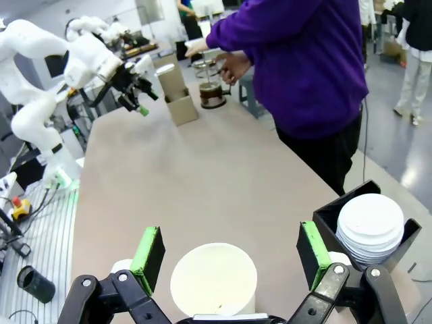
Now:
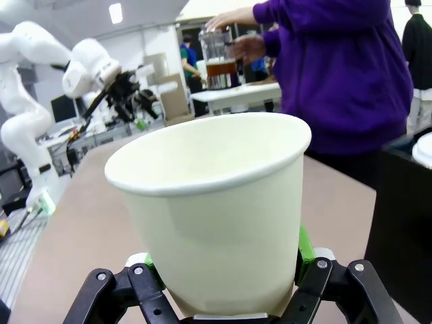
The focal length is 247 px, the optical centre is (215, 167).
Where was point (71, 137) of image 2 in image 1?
[70, 93]
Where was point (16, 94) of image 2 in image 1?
[19, 87]
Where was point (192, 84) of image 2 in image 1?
[187, 22]
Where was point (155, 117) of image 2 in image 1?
[155, 98]
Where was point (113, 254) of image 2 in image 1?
[138, 240]
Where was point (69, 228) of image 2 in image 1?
[96, 215]
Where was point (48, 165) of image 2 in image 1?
[60, 145]
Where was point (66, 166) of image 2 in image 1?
[68, 121]
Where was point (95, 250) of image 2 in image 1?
[124, 237]
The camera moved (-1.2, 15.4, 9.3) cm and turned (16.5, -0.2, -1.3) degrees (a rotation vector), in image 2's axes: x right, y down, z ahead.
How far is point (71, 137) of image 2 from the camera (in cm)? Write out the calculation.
In image 1: (70, 93)
Lens distortion: too large to triangulate
Depth ≈ 215.3 cm
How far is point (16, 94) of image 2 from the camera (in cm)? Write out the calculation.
In image 1: (19, 87)
Lens distortion: too large to triangulate
Depth ≈ 66.7 cm
